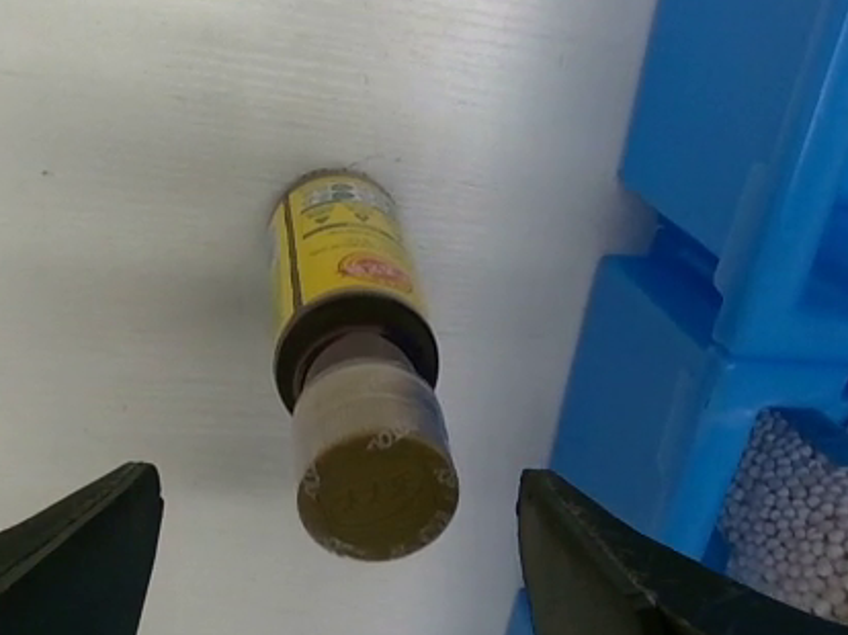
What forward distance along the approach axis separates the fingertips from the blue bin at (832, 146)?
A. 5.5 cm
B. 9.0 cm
A.
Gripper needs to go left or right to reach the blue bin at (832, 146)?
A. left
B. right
B.
